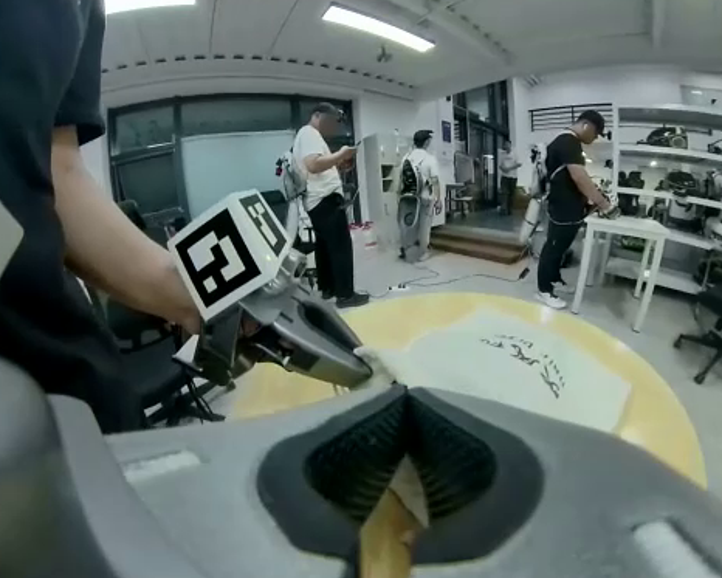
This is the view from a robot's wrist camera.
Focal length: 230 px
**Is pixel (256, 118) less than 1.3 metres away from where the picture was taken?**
no

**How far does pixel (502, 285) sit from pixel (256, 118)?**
4.01 metres

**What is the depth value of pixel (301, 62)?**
2.47 metres

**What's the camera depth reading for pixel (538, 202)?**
1.46 metres

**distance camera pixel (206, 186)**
2.87 metres

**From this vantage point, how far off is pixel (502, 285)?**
2.09 metres

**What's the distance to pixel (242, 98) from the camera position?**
2.72 metres

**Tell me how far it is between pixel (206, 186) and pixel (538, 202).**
3.89 metres

